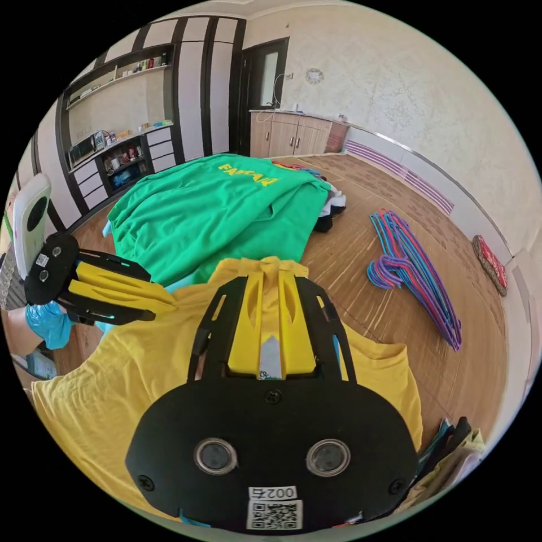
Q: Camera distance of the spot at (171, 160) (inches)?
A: The spot at (171, 160) sits about 70.3 inches away.
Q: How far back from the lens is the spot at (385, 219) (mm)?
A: 427 millimetres, roughly.
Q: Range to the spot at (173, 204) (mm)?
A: Roughly 342 millimetres.
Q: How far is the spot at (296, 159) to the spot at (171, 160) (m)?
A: Around 2.231 metres.
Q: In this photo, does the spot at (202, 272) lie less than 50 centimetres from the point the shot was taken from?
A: Yes
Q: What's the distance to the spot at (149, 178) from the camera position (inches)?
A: 16.4 inches from the camera.
